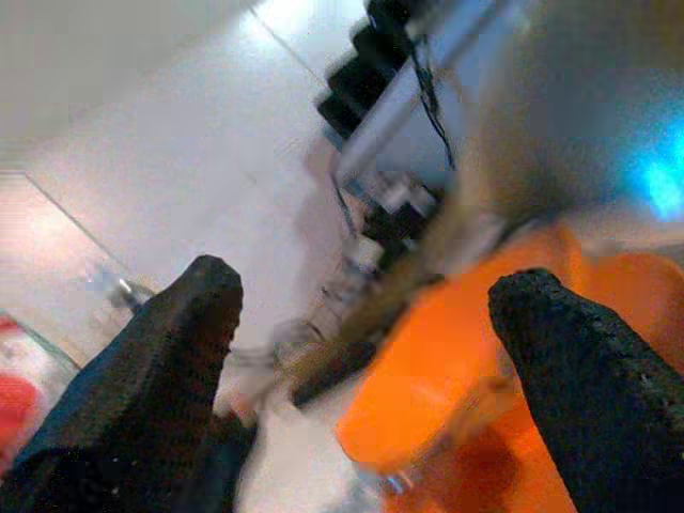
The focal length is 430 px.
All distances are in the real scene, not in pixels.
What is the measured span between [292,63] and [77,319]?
636 mm

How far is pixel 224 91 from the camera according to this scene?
84.1 centimetres

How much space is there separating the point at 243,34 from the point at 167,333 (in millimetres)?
945

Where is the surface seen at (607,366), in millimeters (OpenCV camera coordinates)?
(42, 18, 66)

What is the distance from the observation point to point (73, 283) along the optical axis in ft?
2.253

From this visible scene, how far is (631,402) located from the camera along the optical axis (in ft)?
0.200

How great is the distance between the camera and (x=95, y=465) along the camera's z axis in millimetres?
54

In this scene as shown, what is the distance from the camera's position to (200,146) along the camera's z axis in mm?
806

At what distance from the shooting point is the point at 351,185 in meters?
0.871

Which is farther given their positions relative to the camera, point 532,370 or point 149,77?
point 149,77

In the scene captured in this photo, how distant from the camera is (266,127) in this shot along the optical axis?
2.790ft

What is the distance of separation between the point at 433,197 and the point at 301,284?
29.8 cm

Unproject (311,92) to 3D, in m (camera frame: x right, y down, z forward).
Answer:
(-0.065, -0.332, 0.897)

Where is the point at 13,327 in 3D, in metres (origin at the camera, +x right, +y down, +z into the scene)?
(-0.514, 0.122, 0.659)

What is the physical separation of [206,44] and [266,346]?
608 mm

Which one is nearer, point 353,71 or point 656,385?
point 656,385

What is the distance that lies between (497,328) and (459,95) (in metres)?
0.497

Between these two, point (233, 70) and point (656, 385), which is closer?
point (656, 385)

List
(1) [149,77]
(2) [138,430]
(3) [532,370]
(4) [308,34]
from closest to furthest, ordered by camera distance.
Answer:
(2) [138,430] → (3) [532,370] → (1) [149,77] → (4) [308,34]

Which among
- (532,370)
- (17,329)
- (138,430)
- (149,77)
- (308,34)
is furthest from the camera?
(308,34)

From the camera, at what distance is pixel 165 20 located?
0.836 m

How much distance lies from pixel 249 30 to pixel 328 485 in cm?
85.4

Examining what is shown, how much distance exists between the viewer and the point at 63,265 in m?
0.689
